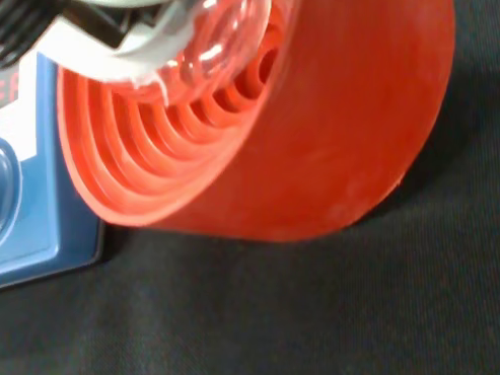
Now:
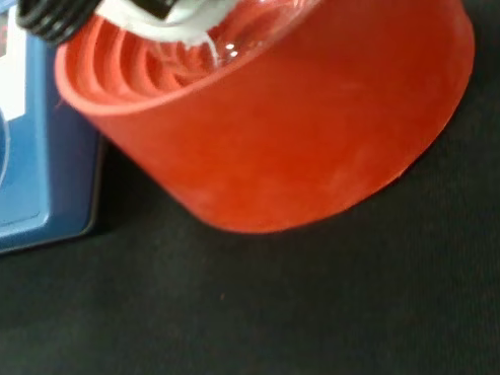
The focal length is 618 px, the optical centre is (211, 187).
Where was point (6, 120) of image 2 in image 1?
[19, 160]
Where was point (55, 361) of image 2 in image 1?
out of view
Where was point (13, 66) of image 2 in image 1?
[25, 109]
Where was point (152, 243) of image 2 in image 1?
[154, 269]
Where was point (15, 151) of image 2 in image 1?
[28, 189]
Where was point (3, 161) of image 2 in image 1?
[17, 199]
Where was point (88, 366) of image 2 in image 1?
out of view
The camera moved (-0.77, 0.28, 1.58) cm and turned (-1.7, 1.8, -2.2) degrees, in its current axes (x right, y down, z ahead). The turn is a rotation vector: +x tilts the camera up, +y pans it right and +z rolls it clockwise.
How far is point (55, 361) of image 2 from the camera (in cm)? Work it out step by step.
Same point in image 1: out of view, so can't triangulate
Estimated depth ≈ 17.0 cm
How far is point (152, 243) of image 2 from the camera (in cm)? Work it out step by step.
Same point in image 1: (154, 269)
Lens distortion: small
With the camera's turn undone = (154, 269) rotated by (1.7, -1.8, 2.2) degrees = (132, 248)
Disparity in x = 132 − 152 = -20 px
Pixels from centre = 132 − 211 = -79 px
Depth = (focal length × move right − pixels from centre × move ahead) / disparity = (618 × (-0.77) − (-79) × 1.58) / (-20) = (-475.86 − (-124.82)) / (-20) = -351.04 / (-20) = 17.6 cm
